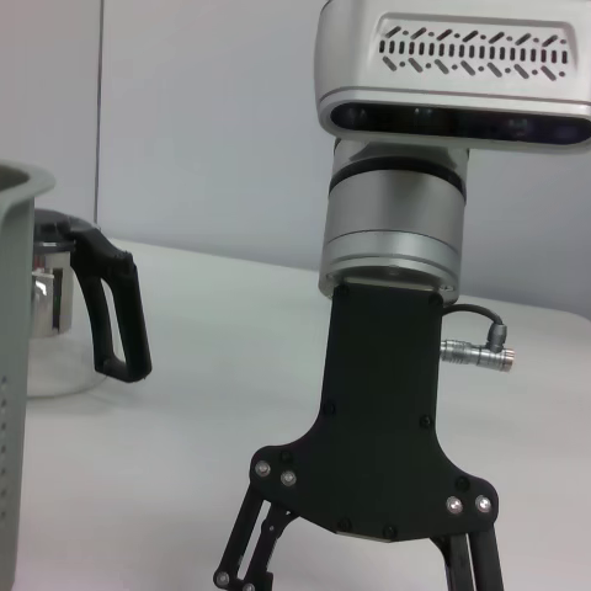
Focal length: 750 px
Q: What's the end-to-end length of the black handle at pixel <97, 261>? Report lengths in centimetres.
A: 10.9 centimetres
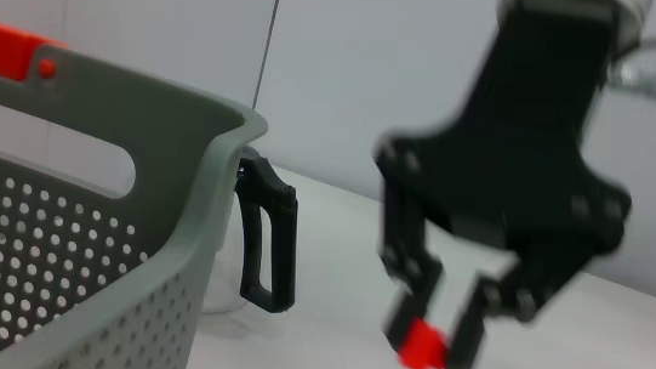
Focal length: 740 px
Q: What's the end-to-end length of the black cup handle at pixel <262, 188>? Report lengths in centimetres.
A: 10.8 centimetres
